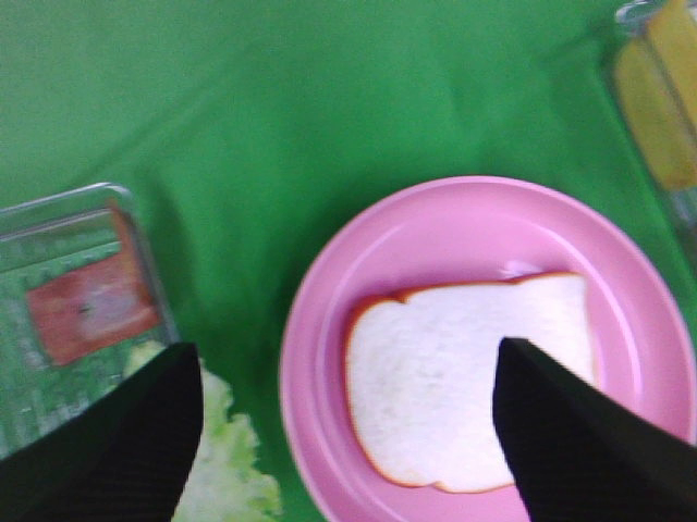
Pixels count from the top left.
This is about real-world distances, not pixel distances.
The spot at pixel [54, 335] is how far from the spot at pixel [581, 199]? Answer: 29.6 centimeters
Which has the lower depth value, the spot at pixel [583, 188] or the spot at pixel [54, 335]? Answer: The spot at pixel [54, 335]
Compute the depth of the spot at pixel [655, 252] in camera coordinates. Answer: 31.7 centimeters
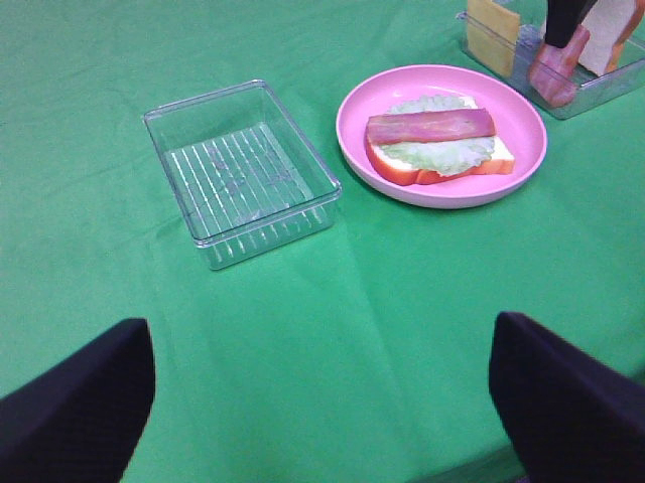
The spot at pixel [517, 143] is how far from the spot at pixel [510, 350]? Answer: 45.4 centimeters
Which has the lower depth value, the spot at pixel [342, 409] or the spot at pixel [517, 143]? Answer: The spot at pixel [342, 409]
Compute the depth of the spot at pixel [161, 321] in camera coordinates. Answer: 40.2 centimeters
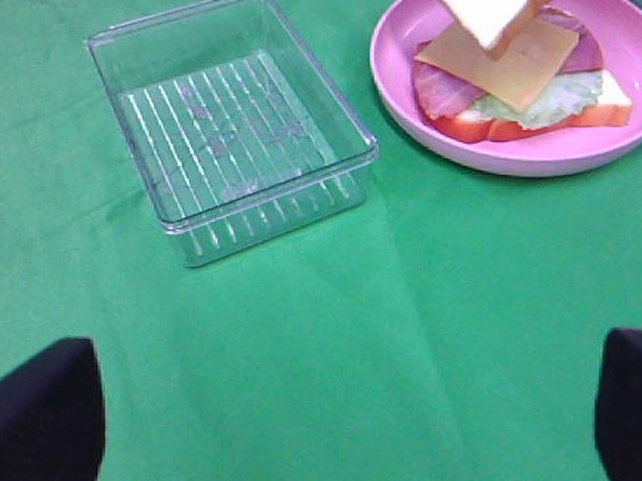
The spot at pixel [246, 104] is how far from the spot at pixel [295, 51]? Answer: 5.4 centimeters
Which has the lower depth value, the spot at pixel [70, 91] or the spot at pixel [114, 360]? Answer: The spot at pixel [114, 360]
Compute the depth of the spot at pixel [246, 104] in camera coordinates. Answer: 52.3 centimeters
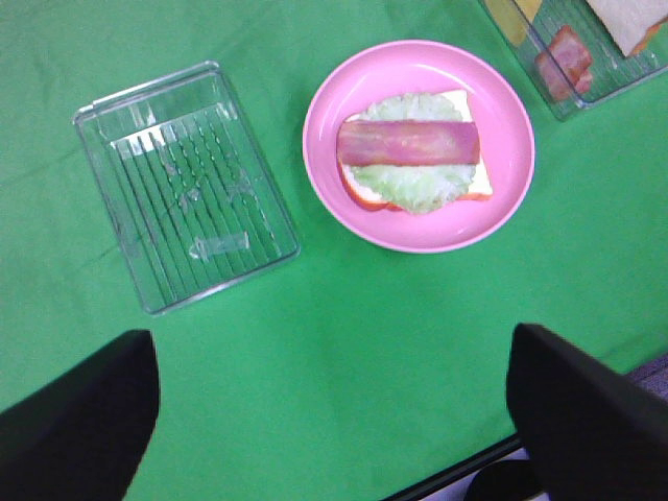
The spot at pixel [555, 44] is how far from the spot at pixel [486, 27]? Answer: 9.4 centimeters
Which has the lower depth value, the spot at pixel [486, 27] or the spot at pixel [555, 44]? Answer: The spot at pixel [555, 44]
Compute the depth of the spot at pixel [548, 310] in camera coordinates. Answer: 46.5 centimeters
